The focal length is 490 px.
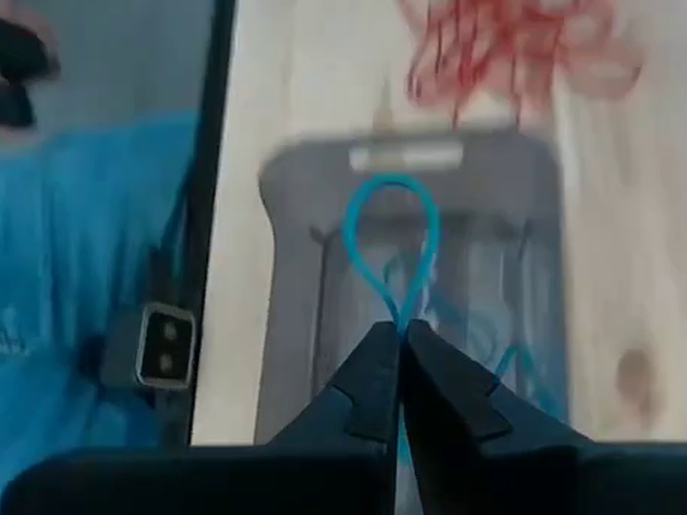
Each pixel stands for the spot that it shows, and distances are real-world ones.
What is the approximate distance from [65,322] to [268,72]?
1.022 feet

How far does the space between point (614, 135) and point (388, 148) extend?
5.66 inches

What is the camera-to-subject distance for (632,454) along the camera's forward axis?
0.034 meters

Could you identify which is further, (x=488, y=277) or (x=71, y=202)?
(x=71, y=202)

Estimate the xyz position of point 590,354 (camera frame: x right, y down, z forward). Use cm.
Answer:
(12.8, 5.0, 24.7)

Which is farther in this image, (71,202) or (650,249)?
(71,202)

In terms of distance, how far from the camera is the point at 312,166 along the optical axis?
0.250 metres

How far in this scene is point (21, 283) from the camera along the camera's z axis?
475 millimetres

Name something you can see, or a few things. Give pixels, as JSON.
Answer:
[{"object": "teal rubber band", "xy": [391, 235]}]

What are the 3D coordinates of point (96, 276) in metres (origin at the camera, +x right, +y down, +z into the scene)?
(-0.240, 0.018, 0.478)

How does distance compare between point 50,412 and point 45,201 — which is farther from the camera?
point 45,201

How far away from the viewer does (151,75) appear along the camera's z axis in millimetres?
409

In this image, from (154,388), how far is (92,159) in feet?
1.012

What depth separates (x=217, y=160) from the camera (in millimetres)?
352

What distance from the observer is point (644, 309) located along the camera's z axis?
0.246m

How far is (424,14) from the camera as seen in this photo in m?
0.337

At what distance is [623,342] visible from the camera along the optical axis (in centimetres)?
24.5
